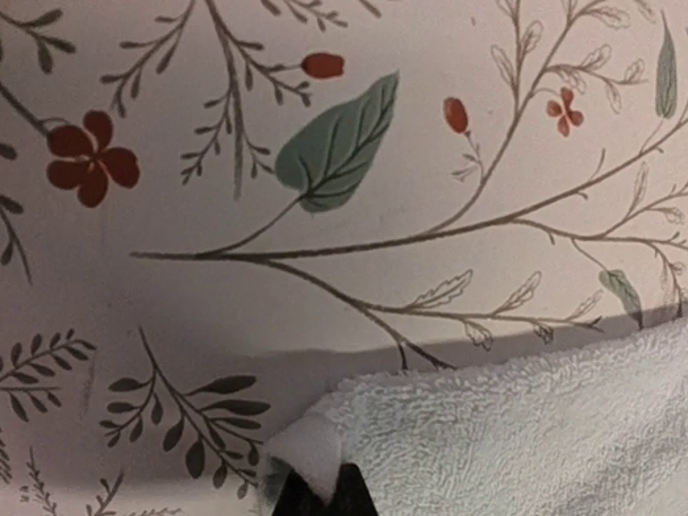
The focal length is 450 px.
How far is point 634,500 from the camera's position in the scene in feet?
0.475

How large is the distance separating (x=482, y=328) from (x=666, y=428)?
0.362 feet

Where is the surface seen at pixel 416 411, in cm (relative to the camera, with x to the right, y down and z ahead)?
(1.8, 3.7, 10.5)

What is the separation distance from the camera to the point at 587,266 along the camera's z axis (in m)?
0.113

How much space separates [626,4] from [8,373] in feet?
0.617

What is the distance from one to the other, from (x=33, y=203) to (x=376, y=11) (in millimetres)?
80

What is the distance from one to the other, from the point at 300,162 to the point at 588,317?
9.3 centimetres

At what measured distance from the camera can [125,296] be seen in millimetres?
83

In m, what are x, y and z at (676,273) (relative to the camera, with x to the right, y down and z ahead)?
(0.116, 0.005, 0.127)

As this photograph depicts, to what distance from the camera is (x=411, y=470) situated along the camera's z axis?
0.109m

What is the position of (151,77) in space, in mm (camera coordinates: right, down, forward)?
(-36, -34, 75)

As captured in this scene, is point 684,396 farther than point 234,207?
Yes

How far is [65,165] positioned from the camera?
0.074m

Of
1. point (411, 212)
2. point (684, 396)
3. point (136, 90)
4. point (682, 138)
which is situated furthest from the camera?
point (684, 396)

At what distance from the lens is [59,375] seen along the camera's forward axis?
0.082m

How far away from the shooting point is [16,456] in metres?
0.082

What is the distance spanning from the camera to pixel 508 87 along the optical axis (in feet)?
0.311

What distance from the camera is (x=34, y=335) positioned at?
7.9 centimetres

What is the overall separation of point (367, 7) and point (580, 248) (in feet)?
0.268

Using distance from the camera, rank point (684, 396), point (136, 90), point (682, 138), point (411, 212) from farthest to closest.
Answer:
1. point (684, 396)
2. point (682, 138)
3. point (411, 212)
4. point (136, 90)

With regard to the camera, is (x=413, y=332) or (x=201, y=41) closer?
(x=201, y=41)

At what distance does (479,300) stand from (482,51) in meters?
0.058

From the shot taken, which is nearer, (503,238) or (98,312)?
(98,312)
